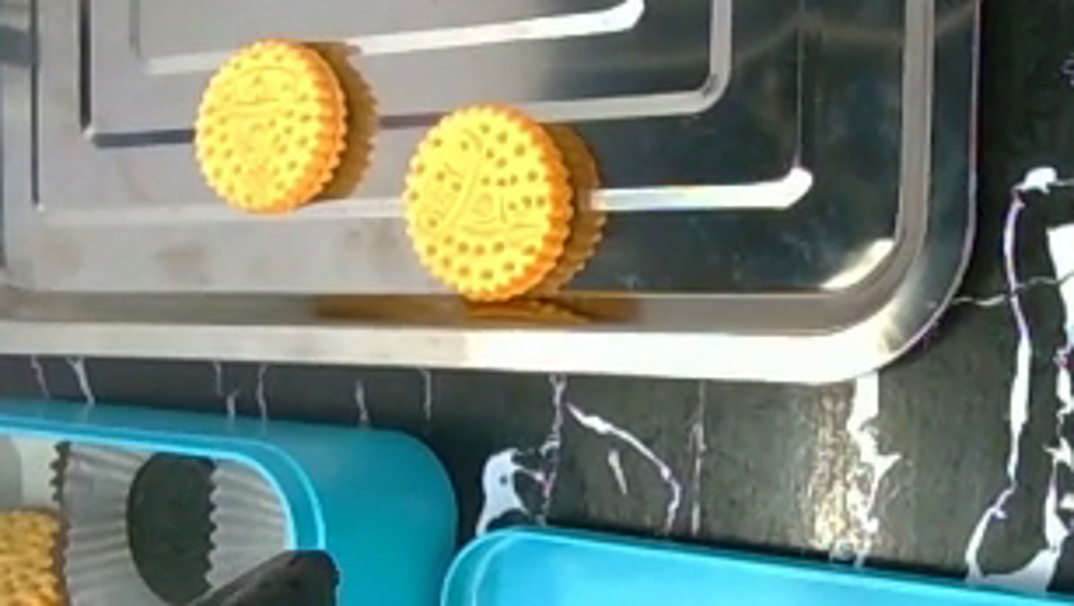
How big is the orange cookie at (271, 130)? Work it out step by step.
Real size ≈ 4.6 cm
Opposite edges: (271, 43), (271, 211)
Size in pixels = 211 − 43 = 168 px
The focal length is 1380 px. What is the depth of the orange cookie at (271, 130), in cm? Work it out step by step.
Distance from the camera = focal length × real size ÷ size in pixels = 1380 × 4.6 ÷ 168 = 37.8 cm
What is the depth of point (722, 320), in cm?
32.7
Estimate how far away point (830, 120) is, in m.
0.315
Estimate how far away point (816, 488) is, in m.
0.322
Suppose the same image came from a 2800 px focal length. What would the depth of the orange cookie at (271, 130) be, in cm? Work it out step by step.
Distance from the camera = focal length × real size ÷ size in pixels = 2800 × 4.6 ÷ 168 = 76.7 cm
